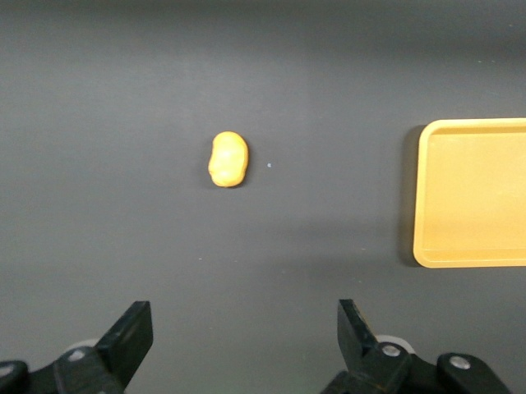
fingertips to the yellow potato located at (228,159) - 39.1 centimeters
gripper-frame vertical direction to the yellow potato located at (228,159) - up
